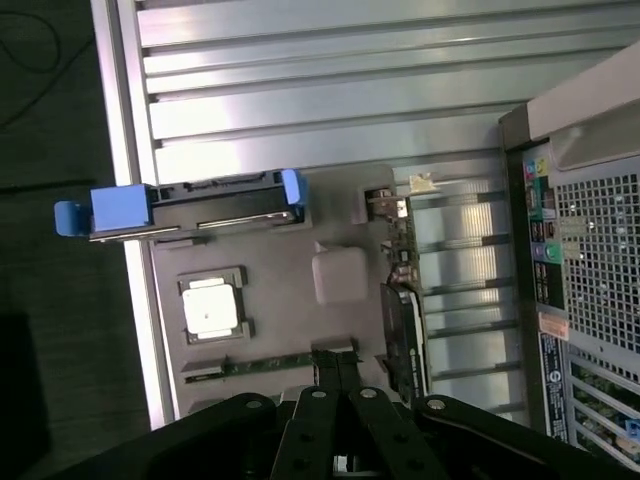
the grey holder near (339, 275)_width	2.8cm
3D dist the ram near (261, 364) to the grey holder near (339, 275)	16.9cm
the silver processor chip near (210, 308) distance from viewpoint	33.0cm
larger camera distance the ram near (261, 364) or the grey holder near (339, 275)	The ram
